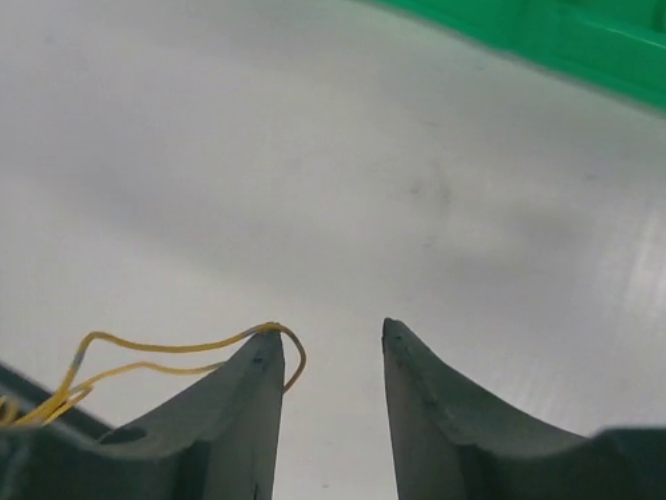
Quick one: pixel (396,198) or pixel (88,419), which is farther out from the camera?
pixel (88,419)
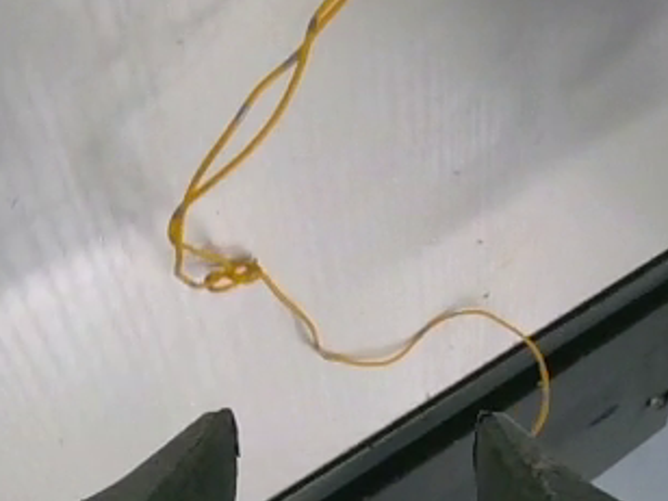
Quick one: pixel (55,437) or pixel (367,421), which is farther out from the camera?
pixel (367,421)
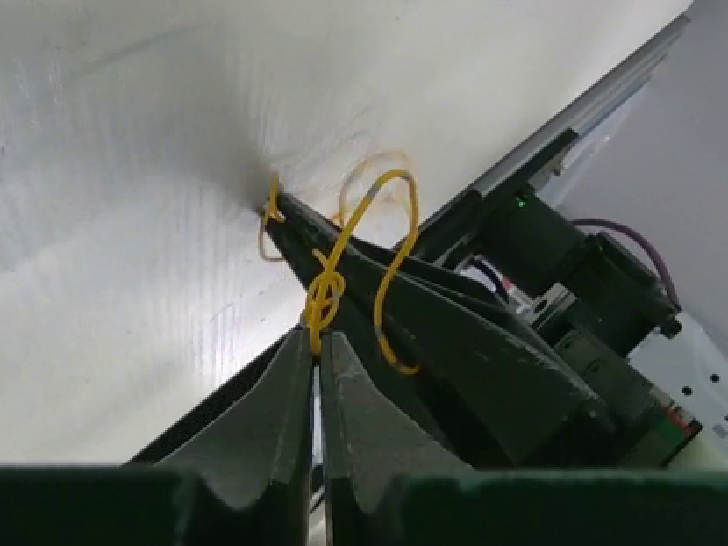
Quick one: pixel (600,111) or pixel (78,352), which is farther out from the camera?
pixel (600,111)
